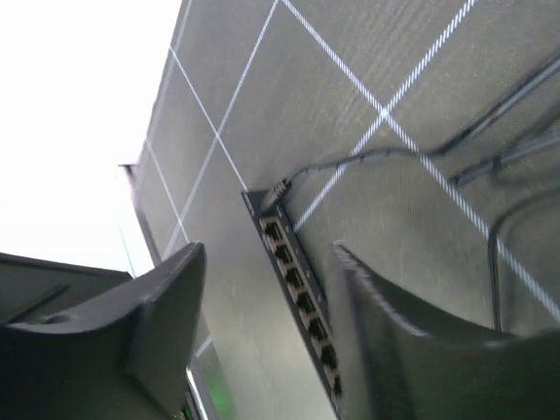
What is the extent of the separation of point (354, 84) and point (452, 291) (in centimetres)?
9.9

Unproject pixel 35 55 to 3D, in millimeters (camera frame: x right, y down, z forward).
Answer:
(-230, -145, 347)

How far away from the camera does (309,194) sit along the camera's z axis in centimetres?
20.9

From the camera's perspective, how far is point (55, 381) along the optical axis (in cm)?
4.8

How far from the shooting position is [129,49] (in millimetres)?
382

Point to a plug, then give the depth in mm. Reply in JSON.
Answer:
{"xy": [275, 202], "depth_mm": 222}

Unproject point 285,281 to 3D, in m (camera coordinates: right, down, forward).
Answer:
(0.003, 0.037, 0.200)

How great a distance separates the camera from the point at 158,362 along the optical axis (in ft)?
0.264

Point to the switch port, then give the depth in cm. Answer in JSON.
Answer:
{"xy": [274, 230], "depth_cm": 21.5}

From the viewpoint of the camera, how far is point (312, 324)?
0.633 feet

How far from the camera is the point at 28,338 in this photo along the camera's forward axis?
4.2 cm

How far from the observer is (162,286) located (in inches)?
3.70

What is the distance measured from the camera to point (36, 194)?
1.608 ft

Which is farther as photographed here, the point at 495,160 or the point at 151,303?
the point at 495,160

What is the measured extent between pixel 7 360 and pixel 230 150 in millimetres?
239

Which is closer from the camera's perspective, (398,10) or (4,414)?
(4,414)

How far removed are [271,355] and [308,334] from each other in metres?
0.035

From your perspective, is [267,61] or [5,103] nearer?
[267,61]

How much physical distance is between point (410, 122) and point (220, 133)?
158 millimetres
